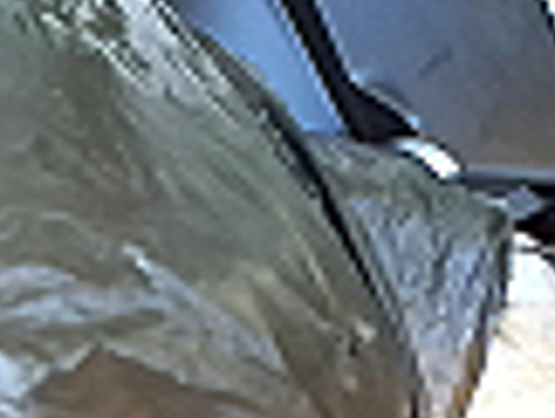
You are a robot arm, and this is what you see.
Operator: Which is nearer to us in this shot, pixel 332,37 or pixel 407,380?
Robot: pixel 407,380
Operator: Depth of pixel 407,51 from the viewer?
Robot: 54.0 cm
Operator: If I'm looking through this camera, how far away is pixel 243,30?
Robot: 52.6 cm
